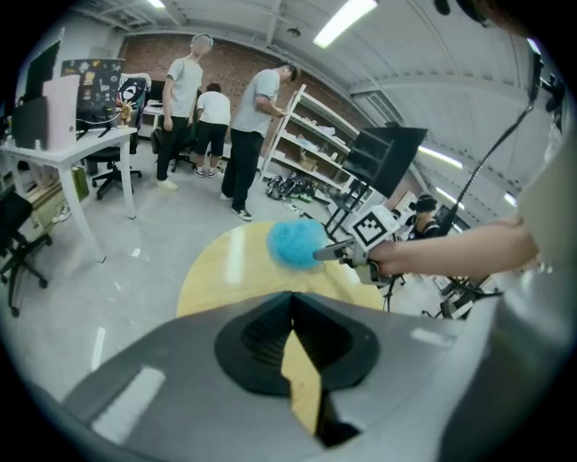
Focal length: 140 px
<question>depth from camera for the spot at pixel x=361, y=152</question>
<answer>around 1.60 m</answer>
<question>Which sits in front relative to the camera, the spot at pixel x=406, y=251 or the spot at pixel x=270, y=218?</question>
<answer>the spot at pixel x=406, y=251</answer>
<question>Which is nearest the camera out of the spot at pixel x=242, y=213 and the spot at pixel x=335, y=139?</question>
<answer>the spot at pixel x=242, y=213</answer>
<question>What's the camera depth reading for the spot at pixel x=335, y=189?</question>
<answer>around 3.56 m</answer>
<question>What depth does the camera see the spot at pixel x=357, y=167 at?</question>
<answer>around 1.62 m</answer>
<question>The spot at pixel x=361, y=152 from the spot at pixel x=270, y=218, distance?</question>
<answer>around 1.55 m</answer>
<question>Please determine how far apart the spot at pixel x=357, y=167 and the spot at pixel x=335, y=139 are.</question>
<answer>around 1.28 m</answer>
